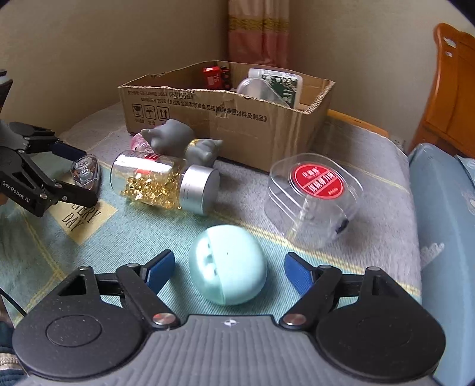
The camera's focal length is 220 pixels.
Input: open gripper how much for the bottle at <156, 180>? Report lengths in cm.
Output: 4.3 centimetres
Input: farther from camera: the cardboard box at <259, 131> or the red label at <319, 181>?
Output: The cardboard box
